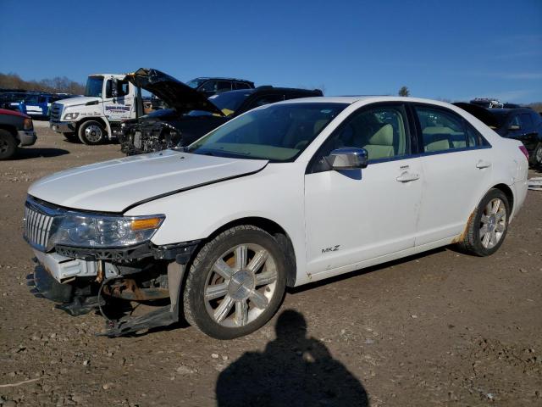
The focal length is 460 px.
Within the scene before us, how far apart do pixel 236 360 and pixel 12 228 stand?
4220 mm

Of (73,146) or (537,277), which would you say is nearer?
(537,277)

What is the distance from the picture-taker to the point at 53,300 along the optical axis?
312cm

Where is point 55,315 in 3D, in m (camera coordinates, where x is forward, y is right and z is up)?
(3.52, -1.63, -0.85)

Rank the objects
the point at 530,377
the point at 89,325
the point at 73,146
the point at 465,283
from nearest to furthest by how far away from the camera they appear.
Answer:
1. the point at 530,377
2. the point at 89,325
3. the point at 465,283
4. the point at 73,146

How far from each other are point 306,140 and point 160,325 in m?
1.76

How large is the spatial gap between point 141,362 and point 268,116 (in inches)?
96.5

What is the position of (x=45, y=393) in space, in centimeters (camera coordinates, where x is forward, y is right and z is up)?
(259, -126, -106)

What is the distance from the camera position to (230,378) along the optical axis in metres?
2.78

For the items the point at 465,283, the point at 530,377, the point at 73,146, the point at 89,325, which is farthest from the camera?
the point at 73,146

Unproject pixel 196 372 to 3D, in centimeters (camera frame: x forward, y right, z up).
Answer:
(282, -45, -103)

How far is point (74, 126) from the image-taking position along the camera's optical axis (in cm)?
1625

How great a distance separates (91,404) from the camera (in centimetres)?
250

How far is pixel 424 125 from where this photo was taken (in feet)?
14.3

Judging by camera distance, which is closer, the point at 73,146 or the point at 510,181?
the point at 510,181

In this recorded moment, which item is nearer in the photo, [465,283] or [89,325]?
[89,325]

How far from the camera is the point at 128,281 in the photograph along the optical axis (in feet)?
9.91

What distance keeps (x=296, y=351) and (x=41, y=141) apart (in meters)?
18.1

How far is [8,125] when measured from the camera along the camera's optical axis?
482 inches

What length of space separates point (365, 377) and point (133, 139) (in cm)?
845

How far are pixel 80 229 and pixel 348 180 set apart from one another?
194 centimetres

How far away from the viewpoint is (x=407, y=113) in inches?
168

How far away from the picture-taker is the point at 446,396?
263 centimetres
